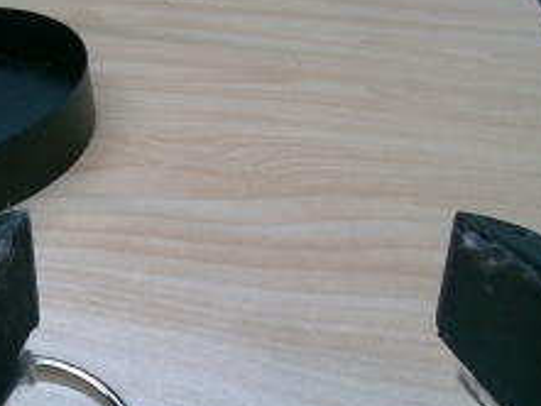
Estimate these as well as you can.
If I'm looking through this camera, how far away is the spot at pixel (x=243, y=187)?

That's 22.7 cm.

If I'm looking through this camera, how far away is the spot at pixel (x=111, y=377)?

That's 15.2 cm.

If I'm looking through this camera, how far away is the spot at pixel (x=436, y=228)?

That's 21.8 cm.

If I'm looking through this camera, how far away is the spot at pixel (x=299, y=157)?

That's 24.7 cm.

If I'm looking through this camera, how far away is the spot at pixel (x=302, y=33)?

That's 35.7 cm.

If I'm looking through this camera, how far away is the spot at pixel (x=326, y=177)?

That's 23.8 cm.

